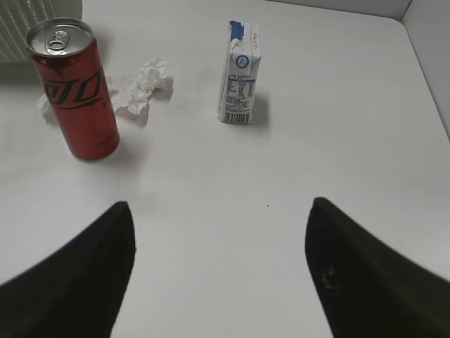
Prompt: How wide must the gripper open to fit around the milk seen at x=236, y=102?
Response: 3.5 cm

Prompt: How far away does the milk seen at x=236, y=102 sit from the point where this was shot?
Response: 40.1 cm

